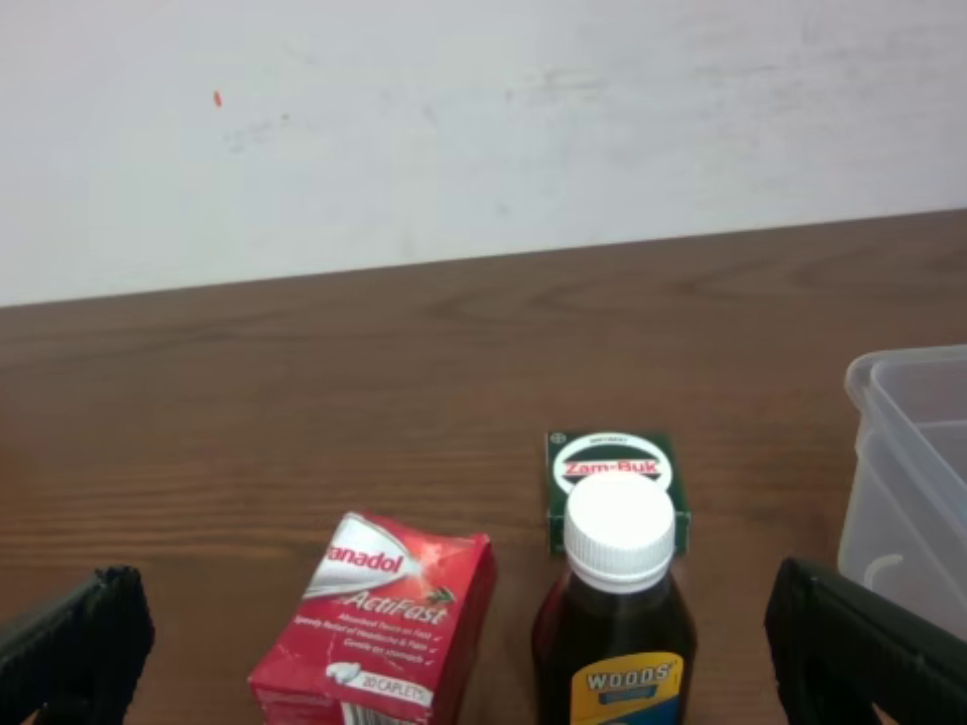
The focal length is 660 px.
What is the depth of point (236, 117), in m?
0.55
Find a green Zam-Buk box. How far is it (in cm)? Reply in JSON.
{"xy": [583, 454], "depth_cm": 32.8}
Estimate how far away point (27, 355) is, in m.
0.56
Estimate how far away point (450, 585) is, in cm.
26.0
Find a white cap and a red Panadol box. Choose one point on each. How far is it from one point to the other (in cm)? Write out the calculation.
White cap: pixel (619, 524), depth ≈ 17.8 cm
Red Panadol box: pixel (367, 663), depth ≈ 23.5 cm
Offset in the image plane ≈ 9.9 cm
Depth offset = 23.5 − 17.8 = 5.7 cm
Distance = √(offset in the image plane² + depth offset²) = √(9.9² + 5.7²) = 11.4 cm
